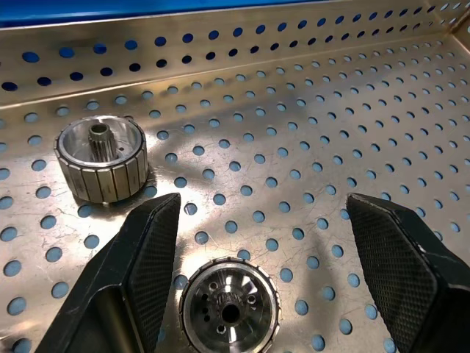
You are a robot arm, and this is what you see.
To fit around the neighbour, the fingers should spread 3.4 centimeters.
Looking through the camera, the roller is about 10.7 centimeters away.
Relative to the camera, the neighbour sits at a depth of 12.2 centimeters.
